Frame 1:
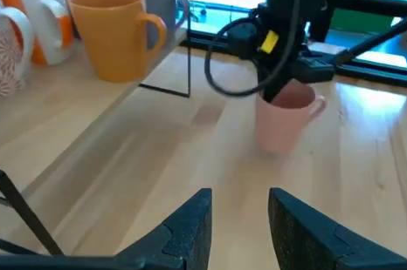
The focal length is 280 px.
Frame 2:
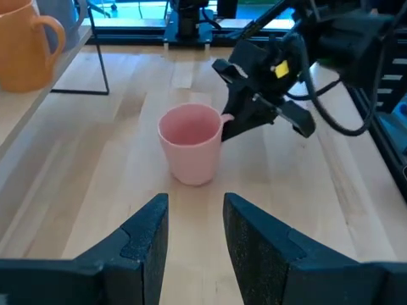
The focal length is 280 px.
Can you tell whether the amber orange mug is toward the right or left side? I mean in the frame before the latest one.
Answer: Left
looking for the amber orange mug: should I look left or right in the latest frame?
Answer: Left
